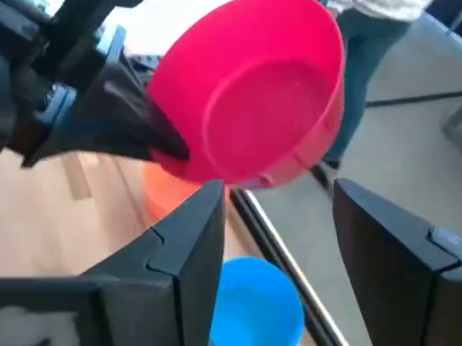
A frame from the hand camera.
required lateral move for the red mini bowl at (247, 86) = left
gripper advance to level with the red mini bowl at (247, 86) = 5.6in
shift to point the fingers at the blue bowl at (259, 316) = 0.1in left; 11.8in down
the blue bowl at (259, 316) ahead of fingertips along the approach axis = 9.7in
